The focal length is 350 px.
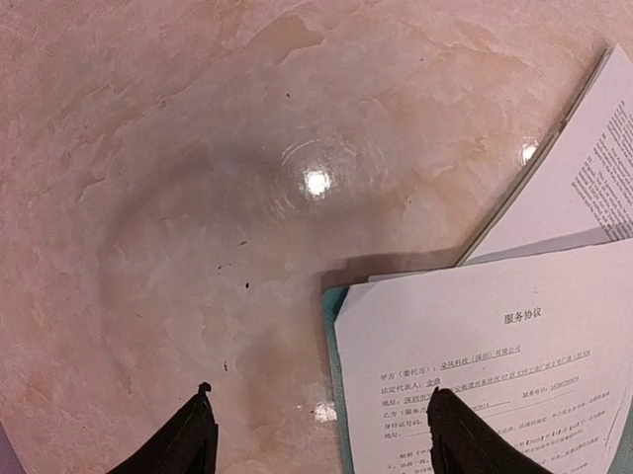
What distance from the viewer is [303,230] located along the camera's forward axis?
0.585 ft

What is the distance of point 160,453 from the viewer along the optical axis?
6.1cm

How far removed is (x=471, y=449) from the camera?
6.3 centimetres

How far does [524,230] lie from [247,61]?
17.7 cm

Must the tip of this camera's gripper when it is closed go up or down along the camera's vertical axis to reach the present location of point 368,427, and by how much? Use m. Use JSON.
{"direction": "down", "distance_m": 0.059}

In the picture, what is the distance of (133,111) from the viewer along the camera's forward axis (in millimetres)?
177

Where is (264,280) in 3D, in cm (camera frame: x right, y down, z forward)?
(-2.8, 2.3, 18.1)

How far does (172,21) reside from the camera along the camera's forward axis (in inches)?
6.77

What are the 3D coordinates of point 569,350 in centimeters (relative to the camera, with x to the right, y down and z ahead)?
(15.7, 7.0, 17.1)

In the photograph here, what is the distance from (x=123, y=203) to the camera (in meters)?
0.18

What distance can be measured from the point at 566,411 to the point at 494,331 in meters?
0.10

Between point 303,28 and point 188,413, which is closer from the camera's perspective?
point 188,413

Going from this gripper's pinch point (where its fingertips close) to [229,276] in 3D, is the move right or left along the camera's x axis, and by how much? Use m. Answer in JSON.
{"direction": "left", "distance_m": 0.048}

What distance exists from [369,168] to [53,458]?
353 millimetres

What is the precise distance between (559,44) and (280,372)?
267 mm

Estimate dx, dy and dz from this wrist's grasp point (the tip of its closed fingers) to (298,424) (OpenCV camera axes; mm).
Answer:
(-13, 60, 93)

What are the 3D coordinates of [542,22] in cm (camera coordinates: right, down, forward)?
(14.5, -13.9, 16.2)

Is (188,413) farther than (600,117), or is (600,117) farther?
(600,117)

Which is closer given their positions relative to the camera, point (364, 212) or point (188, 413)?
point (188, 413)

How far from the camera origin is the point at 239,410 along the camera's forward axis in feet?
0.62

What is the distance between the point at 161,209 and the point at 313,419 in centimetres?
14.8

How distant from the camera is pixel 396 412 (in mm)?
180

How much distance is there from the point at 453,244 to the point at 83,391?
263 mm

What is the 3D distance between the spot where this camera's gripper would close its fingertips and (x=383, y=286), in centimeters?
8.6

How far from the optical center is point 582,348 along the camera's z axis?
6.72 inches
